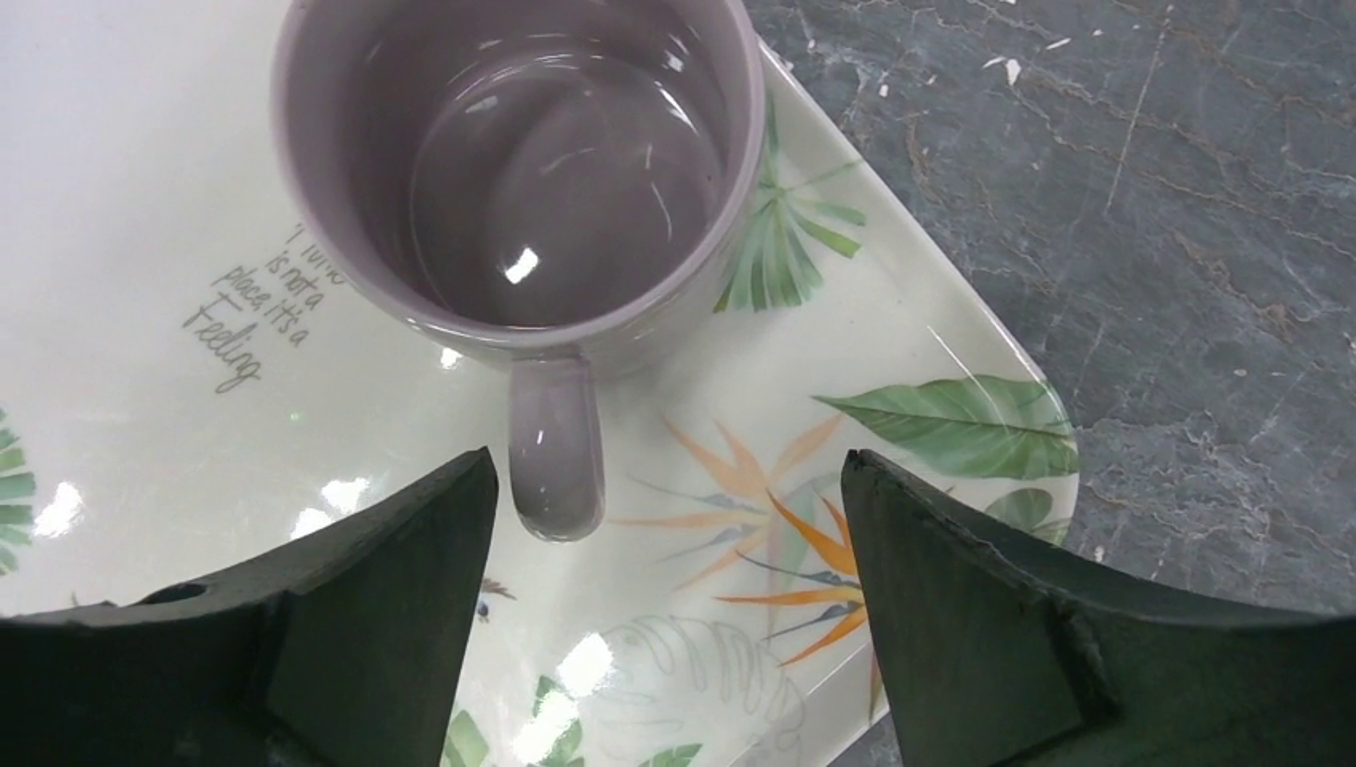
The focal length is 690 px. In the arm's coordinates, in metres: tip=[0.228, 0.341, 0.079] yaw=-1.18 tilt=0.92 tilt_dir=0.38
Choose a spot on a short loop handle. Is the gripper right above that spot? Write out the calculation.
Short loop handle: at (555, 448)
Where the gripper would land: (664, 446)
Error right in the picture: about -0.022 m
Error up in the picture: about 0.004 m
Picture right, in the arm's axes = (cos(yaw), sin(yaw)) = (cos(-1.18), sin(-1.18)) = (0.381, -0.925)
Picture up, in the arm's axes = (-sin(yaw), cos(yaw)) = (0.925, 0.381)
Move = error right * picture right + error up * picture up = -0.022 * (0.381, -0.925) + 0.004 * (0.925, 0.381) = (-0.005, 0.022) m
New position = tip + move = (0.228, 0.341) + (-0.005, 0.022) = (0.223, 0.363) m
Distance to move = sqrt((-0.005)^2 + 0.022^2) = 0.023 m
Lined up (within 0.02 m)? 0.023 >= 0.02, so no
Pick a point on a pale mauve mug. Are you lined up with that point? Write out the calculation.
Pale mauve mug: at (528, 176)
Where the gripper would land: (664, 446)
Error right in the picture: about -0.039 m
Error up in the picture: about 0.077 m
Picture right, in the arm's axes = (cos(yaw), sin(yaw)) = (cos(-1.18), sin(-1.18)) = (0.381, -0.925)
Picture up, in the arm's axes = (-sin(yaw), cos(yaw)) = (0.925, 0.381)
Move = error right * picture right + error up * picture up = -0.039 * (0.381, -0.925) + 0.077 * (0.925, 0.381) = (0.056, 0.065) m
New position = tip + move = (0.228, 0.341) + (0.056, 0.065) = (0.284, 0.406) m
Distance to move = sqrt(0.056^2 + 0.065^2) = 0.086 m
Lined up (within 0.02 m)? 0.086 >= 0.02, so no
